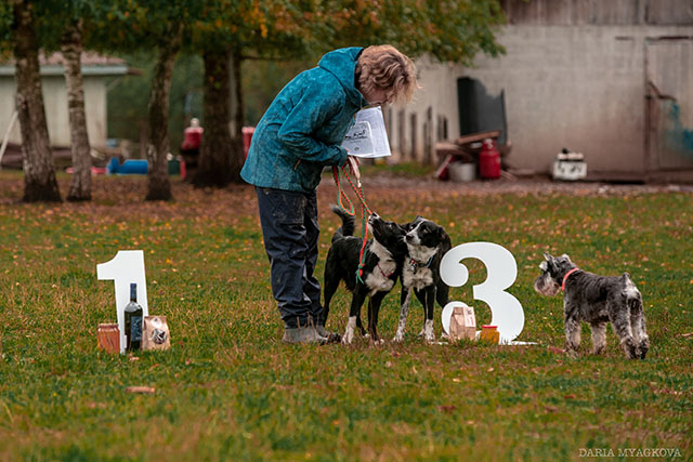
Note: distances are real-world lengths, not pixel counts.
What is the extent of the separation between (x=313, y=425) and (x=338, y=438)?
15.3 inches

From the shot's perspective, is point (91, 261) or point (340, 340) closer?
point (340, 340)

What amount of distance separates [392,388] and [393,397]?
378 millimetres

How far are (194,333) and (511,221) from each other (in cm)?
1783

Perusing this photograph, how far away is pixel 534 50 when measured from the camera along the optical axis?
4861 centimetres

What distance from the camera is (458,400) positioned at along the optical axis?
32.4 feet

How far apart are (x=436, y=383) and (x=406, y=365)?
94cm

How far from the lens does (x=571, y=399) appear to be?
10.1 meters

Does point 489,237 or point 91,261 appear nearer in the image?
point 91,261

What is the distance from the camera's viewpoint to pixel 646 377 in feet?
37.3

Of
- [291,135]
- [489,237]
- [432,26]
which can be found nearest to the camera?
[291,135]

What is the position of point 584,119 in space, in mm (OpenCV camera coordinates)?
(6134, -2878, 48700)

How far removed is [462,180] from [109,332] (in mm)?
36958

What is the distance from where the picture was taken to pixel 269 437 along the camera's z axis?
842 centimetres

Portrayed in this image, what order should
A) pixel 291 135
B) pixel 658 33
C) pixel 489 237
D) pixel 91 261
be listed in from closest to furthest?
1. pixel 291 135
2. pixel 91 261
3. pixel 489 237
4. pixel 658 33

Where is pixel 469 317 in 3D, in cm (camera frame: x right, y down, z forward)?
(88, 62, 1351)

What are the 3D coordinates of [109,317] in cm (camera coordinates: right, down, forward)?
(-192, 70, 1533)

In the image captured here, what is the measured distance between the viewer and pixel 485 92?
48.9 meters

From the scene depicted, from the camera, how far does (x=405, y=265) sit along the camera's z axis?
513 inches

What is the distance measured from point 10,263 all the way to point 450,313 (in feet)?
30.1

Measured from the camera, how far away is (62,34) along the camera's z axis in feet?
121

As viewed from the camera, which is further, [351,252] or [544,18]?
[544,18]

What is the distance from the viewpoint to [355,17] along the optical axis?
37.2 m
